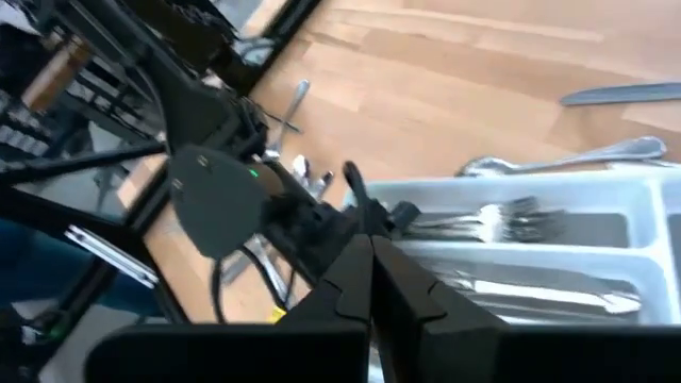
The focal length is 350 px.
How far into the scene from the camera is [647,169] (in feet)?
0.974

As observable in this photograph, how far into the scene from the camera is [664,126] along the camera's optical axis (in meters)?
0.305

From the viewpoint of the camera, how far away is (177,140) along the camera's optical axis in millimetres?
299

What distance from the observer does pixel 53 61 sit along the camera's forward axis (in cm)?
153.4

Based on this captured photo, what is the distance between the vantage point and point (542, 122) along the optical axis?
0.359 metres

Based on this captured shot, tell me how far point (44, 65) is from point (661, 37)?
2083mm

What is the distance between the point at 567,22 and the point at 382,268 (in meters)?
0.449

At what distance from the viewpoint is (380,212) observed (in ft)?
0.879

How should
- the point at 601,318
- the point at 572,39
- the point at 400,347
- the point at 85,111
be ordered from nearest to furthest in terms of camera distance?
1. the point at 400,347
2. the point at 601,318
3. the point at 572,39
4. the point at 85,111

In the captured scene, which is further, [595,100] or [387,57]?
[387,57]

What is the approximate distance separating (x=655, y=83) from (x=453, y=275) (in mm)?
261

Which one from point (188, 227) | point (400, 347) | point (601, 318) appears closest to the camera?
point (400, 347)

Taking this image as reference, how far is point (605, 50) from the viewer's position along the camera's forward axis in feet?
1.170

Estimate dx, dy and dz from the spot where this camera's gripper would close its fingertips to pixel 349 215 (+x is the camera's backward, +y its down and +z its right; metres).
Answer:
(-0.165, 0.001, -0.002)

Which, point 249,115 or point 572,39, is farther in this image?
point 572,39

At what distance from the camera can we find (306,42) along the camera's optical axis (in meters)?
0.627

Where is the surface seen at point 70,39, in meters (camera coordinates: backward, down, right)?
(-1.538, -0.676, -1.204)

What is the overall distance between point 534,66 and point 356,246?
40.0 centimetres

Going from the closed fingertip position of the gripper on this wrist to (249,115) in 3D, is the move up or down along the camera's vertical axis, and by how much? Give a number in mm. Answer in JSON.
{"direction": "up", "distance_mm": 85}

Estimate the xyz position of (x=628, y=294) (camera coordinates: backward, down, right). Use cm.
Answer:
(-26.3, 8.0, 22.2)

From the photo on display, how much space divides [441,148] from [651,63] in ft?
0.689

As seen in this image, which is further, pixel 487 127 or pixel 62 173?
pixel 62 173

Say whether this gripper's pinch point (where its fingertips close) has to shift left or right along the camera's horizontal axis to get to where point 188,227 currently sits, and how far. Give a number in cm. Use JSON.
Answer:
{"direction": "left", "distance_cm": 11.3}

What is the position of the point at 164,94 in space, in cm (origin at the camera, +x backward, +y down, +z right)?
(-29.2, -8.2, -14.8)

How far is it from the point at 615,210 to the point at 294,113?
17.06 inches

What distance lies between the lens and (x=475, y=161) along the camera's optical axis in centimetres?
37.8

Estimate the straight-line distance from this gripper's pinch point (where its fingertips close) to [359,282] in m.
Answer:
0.039
